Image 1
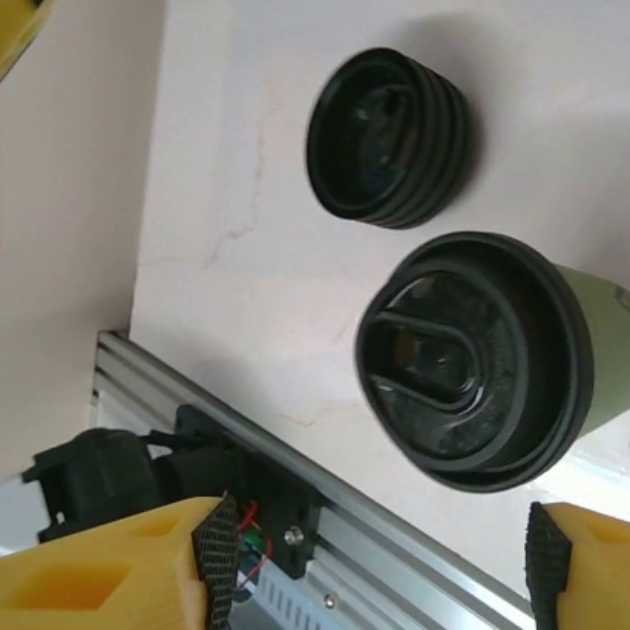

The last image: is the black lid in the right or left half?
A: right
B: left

A

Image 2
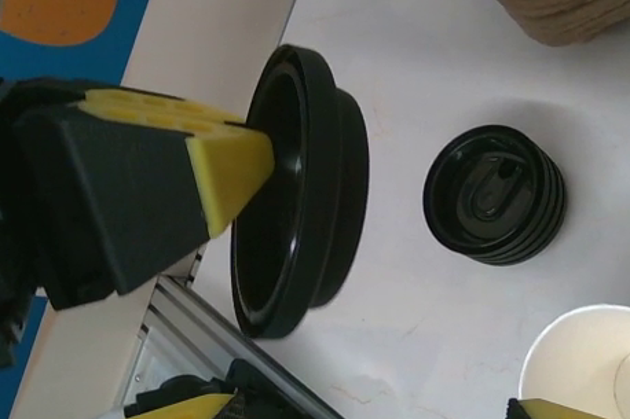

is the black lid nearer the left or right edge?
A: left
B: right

B

